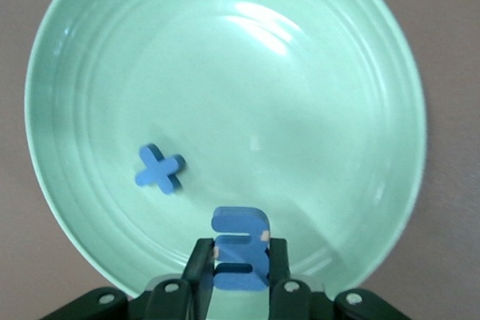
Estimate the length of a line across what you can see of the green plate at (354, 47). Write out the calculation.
Real size ≈ 19.3 cm
Edge pixels: (24, 100), (424, 106)
Size in pixels = sqrt((424 - 24)^2 + (106 - 100)^2) = 400 px
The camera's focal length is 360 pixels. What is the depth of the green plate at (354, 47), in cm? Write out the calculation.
Depth = focal length * real size / size in pixels = 360 * 19.3 / 400 = 17.4 cm
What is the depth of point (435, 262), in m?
0.187
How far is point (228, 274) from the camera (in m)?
0.156
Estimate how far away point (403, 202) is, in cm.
15.7
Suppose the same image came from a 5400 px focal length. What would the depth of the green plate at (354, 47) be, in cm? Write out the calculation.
Depth = focal length * real size / size in pixels = 5400 * 19.3 / 400 = 260.6 cm
